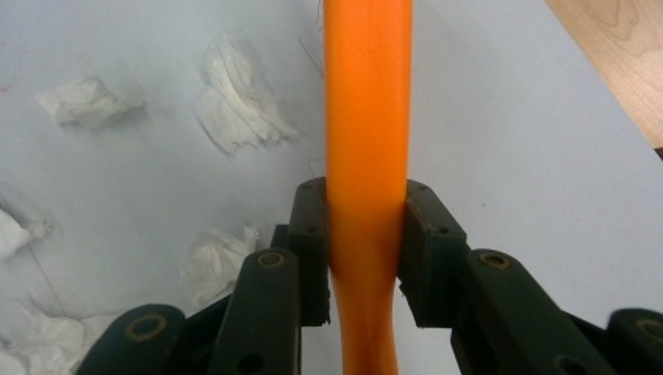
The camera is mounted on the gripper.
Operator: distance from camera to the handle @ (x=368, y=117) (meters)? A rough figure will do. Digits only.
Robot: 0.08
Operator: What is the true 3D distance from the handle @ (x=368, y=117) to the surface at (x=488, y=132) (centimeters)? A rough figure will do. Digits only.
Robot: 12
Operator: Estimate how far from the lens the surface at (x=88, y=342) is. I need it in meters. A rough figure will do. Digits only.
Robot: 0.15
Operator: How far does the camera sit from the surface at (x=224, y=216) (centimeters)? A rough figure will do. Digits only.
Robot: 16
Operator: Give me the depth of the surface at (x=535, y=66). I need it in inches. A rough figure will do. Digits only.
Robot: 7
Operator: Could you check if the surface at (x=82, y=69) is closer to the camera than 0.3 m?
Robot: Yes
